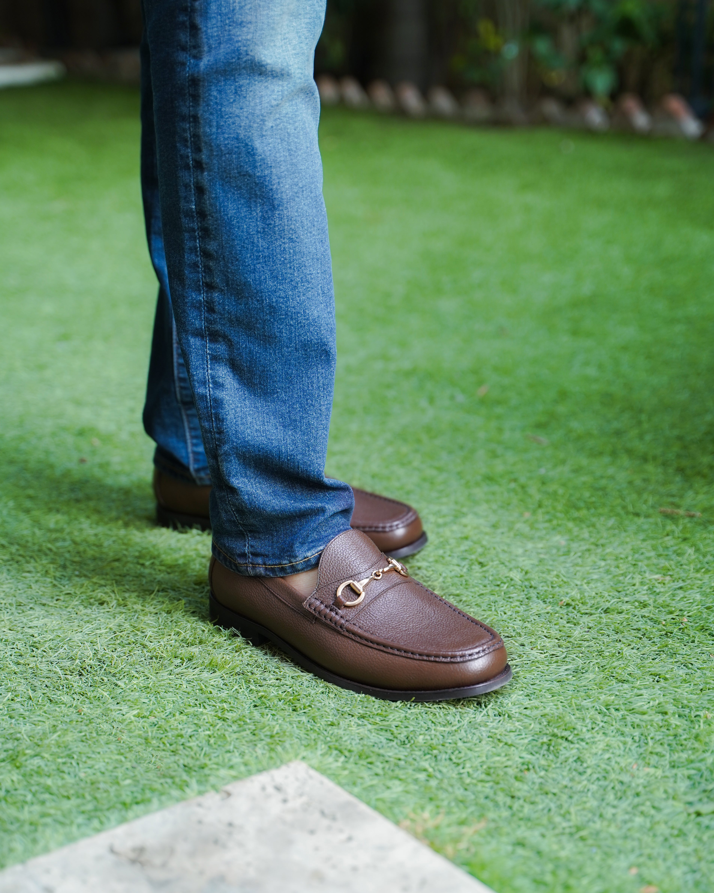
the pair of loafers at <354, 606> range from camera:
1.23 meters.
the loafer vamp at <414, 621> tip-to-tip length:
0.17 meters.
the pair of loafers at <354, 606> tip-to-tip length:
0.35 meters.
